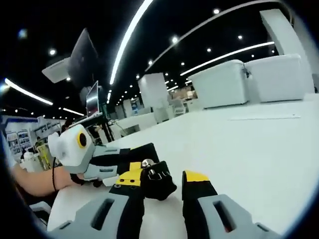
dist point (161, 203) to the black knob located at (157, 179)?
They're about 5.4 centimetres apart.

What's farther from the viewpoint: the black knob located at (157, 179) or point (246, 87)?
Point (246, 87), by depth.

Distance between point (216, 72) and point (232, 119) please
My estimate is 36.3 centimetres.

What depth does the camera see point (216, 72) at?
It's 55.1 centimetres away.

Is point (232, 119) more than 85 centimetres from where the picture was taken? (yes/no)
no

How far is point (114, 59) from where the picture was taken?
Its depth is about 261.1 centimetres.

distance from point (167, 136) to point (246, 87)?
That's roughly 60.0 centimetres.

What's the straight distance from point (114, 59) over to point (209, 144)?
Just about 351.0 centimetres.

